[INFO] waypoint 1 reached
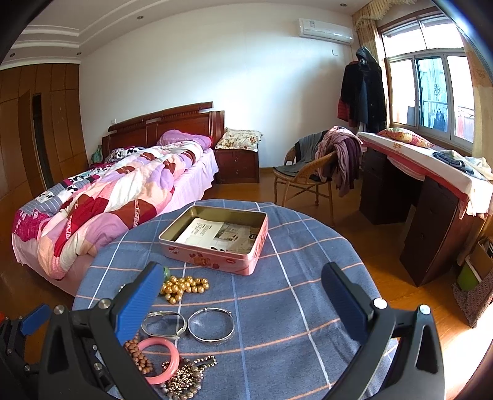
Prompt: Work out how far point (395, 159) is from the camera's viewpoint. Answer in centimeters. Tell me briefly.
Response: About 92.9 cm.

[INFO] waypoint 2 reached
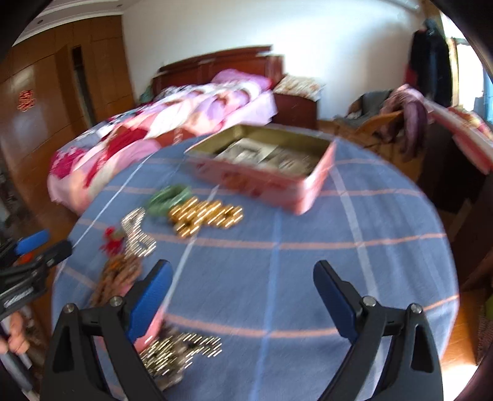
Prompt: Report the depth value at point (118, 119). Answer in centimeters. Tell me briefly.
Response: Approximately 113.4 cm.

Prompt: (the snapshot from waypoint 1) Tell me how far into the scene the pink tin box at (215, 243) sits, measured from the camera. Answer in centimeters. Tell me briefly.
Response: Looks like 40.8 cm.

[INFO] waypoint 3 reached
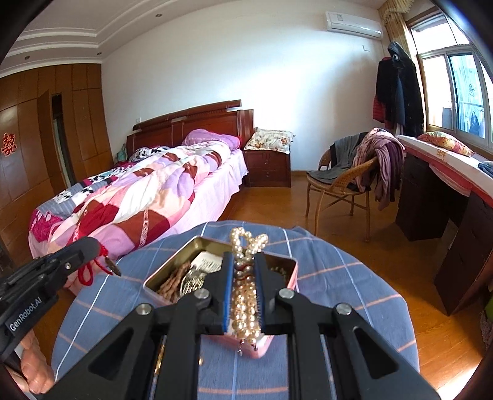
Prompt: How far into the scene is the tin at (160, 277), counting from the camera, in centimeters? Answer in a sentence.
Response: The tin at (160, 277) sits about 28.0 cm away.

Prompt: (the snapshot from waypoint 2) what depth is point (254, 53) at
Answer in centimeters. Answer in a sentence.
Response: Its depth is about 170.0 cm.

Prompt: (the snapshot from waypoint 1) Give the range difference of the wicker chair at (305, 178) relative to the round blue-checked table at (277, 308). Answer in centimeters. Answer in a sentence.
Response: It's 96.7 cm farther away.

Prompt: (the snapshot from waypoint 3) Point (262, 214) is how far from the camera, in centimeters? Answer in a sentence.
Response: It's about 170.8 cm away.

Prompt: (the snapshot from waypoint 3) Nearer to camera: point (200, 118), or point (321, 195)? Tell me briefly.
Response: Point (321, 195), I think.

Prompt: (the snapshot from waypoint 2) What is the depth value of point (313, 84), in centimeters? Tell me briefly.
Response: About 164.0 cm.

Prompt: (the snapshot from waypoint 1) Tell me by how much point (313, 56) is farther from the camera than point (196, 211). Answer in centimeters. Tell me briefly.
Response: Close to 134.0 cm.

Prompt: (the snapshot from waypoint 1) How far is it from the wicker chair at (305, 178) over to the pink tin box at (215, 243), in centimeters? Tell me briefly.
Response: ~99.3 cm

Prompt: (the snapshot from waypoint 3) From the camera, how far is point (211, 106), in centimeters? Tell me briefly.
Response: 214.5 cm.

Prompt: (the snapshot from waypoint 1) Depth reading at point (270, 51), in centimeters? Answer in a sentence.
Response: It's roughly 185.5 cm from the lens.

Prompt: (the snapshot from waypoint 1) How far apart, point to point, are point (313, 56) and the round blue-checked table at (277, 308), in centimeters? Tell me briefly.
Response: Approximately 292.6 cm.

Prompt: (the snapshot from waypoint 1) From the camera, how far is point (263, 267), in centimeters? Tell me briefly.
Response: Maybe 33.6 cm.

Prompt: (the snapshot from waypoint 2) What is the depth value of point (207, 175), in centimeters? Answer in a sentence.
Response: I'd estimate 27.3 cm.

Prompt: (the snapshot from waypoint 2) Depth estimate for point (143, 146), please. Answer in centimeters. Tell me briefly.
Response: 58.9 cm.

